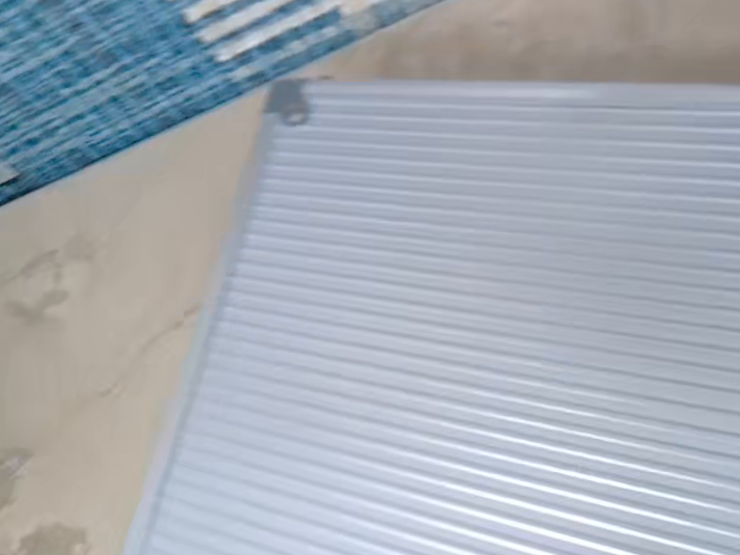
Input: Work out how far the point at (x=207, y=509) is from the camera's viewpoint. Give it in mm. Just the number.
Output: 223
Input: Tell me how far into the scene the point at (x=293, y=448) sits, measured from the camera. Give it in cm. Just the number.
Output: 22.1
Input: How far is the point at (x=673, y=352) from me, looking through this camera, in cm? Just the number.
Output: 18.9
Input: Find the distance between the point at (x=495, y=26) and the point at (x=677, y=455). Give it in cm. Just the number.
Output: 20.6
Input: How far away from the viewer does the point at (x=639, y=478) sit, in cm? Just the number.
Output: 18.0
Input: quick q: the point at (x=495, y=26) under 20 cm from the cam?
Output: Nope.
